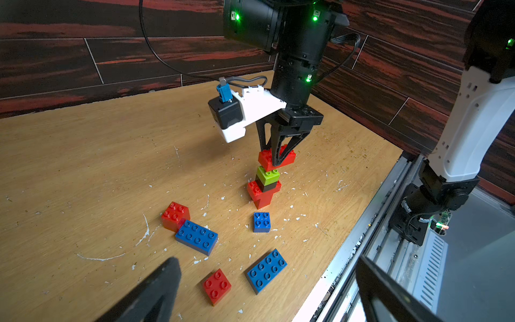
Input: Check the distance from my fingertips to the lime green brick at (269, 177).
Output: The fingertips are 228 millimetres from the lime green brick at (269, 177).
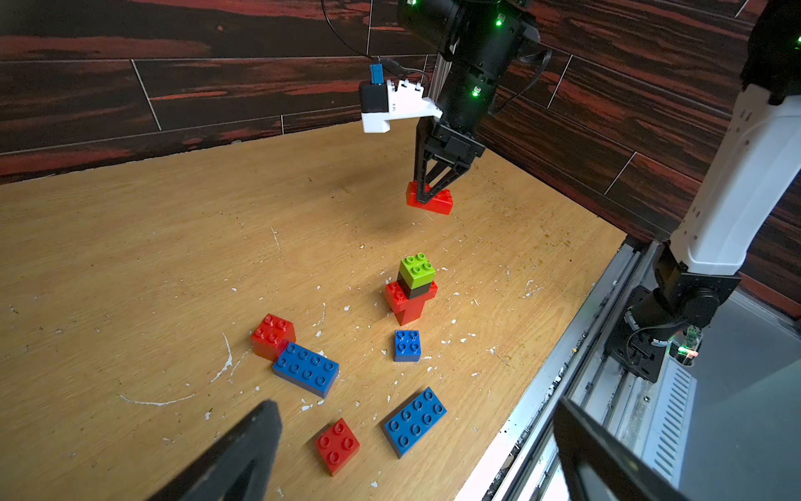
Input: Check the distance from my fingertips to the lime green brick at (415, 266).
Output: The fingertips are 236 millimetres from the lime green brick at (415, 266).
